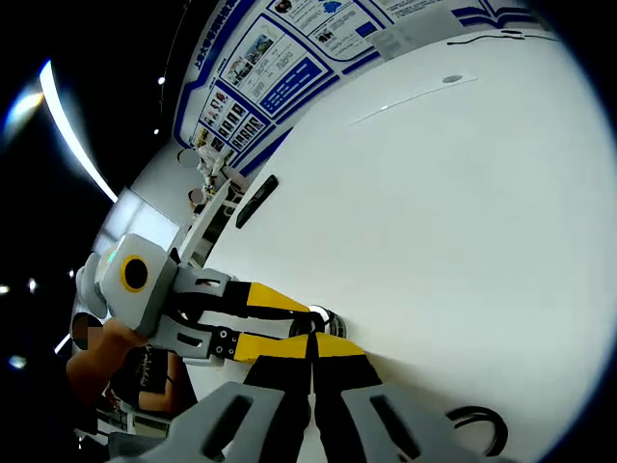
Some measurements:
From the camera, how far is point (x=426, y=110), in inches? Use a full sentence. Point (x=426, y=110) lies at roughly 8.3 inches from the camera.
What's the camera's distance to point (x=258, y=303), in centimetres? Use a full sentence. The distance from the camera to point (x=258, y=303) is 13.9 centimetres.
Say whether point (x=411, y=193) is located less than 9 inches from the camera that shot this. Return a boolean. true
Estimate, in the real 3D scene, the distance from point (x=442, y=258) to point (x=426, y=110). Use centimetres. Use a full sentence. Point (x=442, y=258) and point (x=426, y=110) sit about 22.8 centimetres from each other.
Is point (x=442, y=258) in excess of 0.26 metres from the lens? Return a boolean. false
